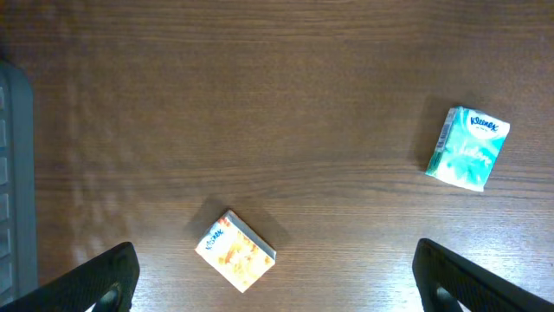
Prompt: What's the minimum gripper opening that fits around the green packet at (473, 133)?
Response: roughly 56 mm

